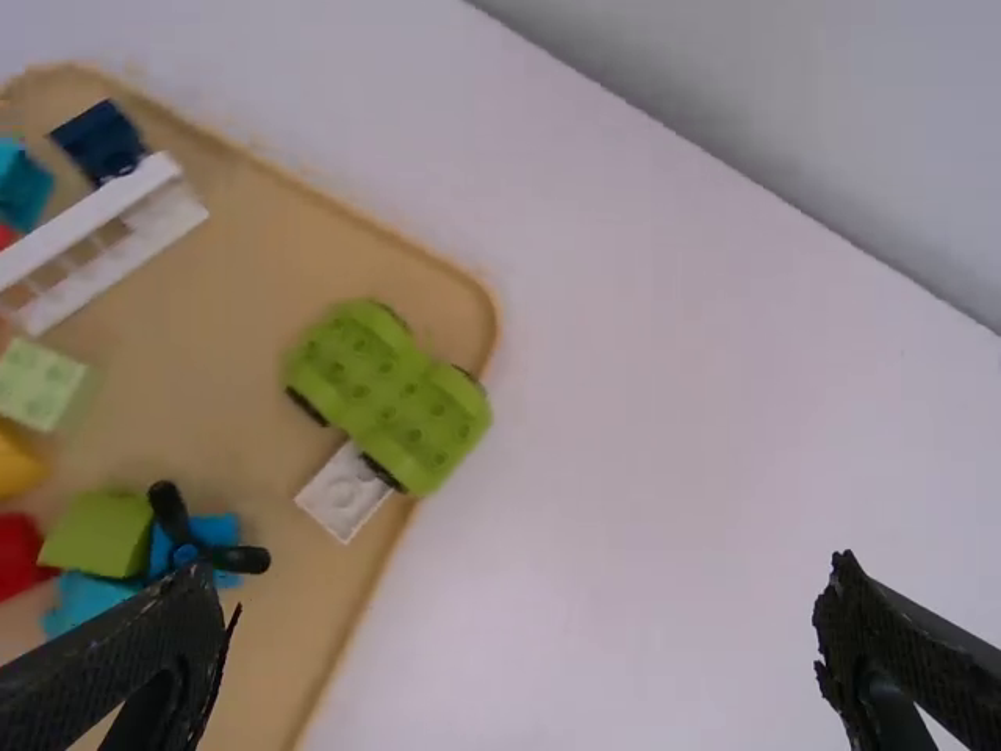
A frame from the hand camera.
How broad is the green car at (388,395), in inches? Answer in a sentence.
The physical width of the green car at (388,395) comes out to 2.1 in.
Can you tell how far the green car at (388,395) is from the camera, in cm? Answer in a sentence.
In camera coordinates, the green car at (388,395) has a depth of 28.5 cm.
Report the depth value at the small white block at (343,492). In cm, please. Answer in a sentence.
In camera coordinates, the small white block at (343,492) has a depth of 29.2 cm.
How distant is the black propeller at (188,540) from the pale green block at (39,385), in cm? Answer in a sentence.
Measured point to point, the pale green block at (39,385) and the black propeller at (188,540) are 9.2 cm apart.
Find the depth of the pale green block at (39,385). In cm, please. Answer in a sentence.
In this image, the depth of the pale green block at (39,385) is roughly 25.9 cm.
